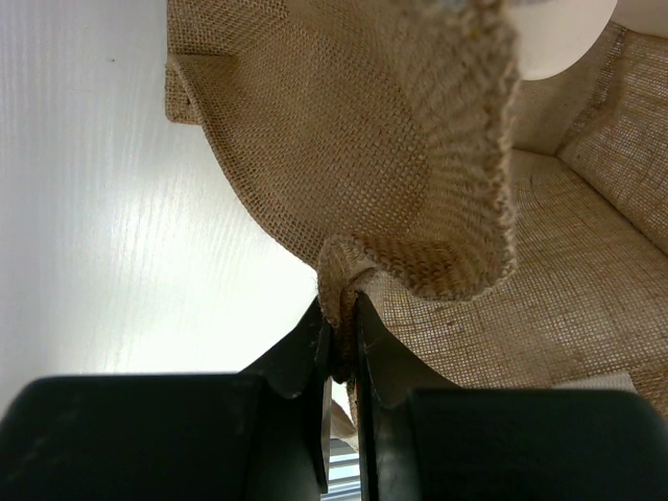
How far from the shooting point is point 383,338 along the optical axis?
0.333 feet

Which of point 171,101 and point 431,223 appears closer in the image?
point 431,223

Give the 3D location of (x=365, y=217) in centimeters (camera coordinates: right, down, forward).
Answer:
(0.9, -1.1, 13.4)

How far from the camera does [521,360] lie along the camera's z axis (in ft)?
0.738

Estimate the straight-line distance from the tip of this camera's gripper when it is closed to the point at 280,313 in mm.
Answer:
204

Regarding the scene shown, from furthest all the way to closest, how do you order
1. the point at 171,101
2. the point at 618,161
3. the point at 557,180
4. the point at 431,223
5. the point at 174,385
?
the point at 557,180, the point at 618,161, the point at 171,101, the point at 431,223, the point at 174,385

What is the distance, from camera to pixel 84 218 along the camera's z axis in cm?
25.2

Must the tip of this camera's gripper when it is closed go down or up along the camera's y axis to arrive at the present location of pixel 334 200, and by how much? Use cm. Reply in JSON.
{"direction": "up", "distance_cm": 3.7}

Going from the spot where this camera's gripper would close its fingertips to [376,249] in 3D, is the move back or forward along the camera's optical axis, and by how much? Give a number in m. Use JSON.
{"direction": "back", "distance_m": 0.031}

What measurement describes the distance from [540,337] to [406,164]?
15.7 centimetres

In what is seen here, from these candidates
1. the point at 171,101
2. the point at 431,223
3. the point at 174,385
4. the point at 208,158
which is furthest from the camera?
the point at 208,158

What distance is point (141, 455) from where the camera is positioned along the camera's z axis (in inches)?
1.20

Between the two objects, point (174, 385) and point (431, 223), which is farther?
point (431, 223)

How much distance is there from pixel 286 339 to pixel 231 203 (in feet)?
0.661

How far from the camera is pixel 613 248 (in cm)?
26.3

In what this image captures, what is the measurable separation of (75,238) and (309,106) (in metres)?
0.187

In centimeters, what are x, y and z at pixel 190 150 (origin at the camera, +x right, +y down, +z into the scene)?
(-9.4, -6.4, 25.7)

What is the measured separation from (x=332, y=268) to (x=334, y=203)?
0.030 m

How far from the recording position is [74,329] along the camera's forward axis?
0.929 feet

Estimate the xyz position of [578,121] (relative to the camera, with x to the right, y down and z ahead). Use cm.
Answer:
(20.1, -10.9, 34.0)

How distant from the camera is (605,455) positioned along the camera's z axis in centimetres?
3.0

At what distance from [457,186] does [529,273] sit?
0.170 m

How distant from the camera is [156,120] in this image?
0.242 m

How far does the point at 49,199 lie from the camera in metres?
0.240

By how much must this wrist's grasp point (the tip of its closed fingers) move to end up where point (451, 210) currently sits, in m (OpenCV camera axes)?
(0.030, -0.031, -0.035)

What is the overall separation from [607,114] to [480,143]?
0.285 meters
